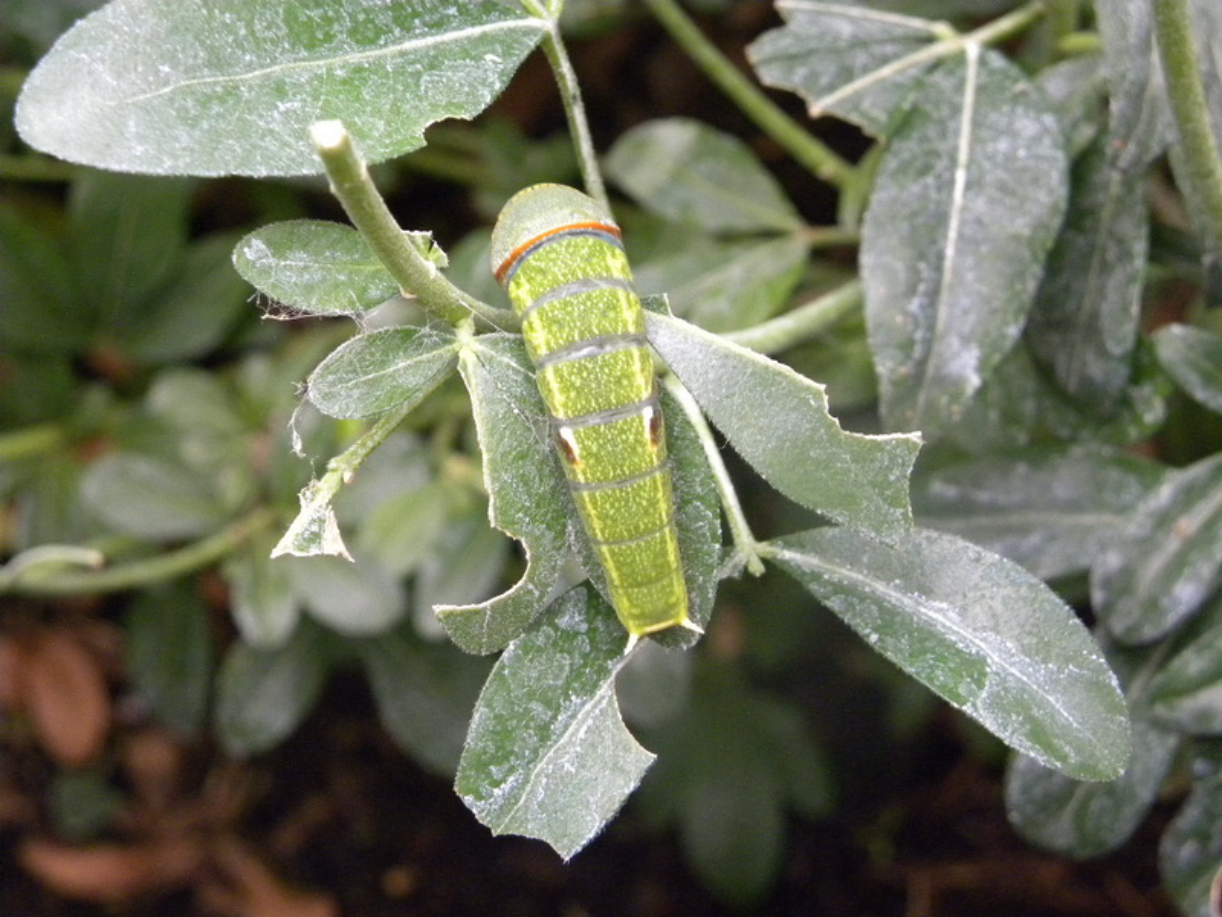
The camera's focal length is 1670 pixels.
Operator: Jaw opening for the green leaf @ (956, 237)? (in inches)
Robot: Approximately 0.7 in
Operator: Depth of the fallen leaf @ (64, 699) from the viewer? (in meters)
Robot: Approximately 0.268 m
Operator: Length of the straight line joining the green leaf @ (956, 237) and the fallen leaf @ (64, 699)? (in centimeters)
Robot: Approximately 16.7 cm
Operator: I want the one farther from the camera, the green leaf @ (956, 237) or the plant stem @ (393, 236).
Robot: The green leaf
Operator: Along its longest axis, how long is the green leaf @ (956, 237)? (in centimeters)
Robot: Approximately 4.0 cm
